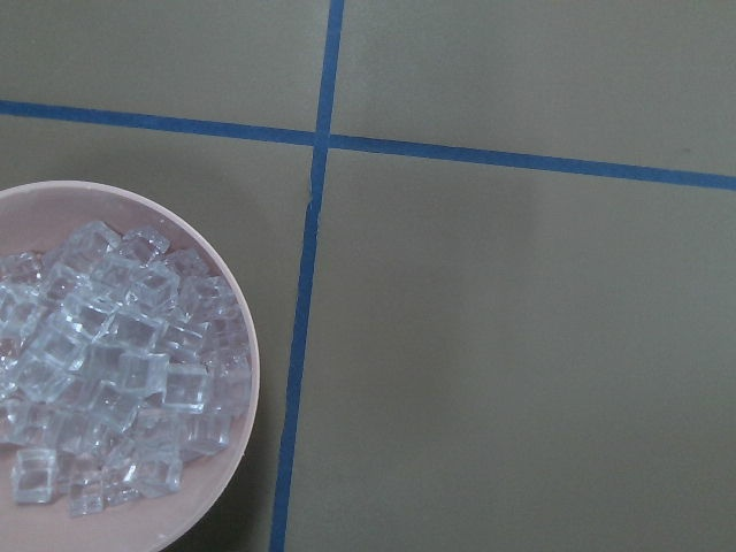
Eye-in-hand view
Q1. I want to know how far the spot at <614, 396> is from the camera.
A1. It's roughly 372 mm from the lens.

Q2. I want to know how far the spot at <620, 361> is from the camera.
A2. It's roughly 374 mm from the lens.

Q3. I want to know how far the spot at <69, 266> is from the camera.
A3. It's roughly 317 mm from the lens.

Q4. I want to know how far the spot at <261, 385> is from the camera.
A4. It's roughly 368 mm from the lens.

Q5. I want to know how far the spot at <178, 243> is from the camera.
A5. It's roughly 318 mm from the lens.

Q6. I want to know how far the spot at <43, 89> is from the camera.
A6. It's roughly 375 mm from the lens.

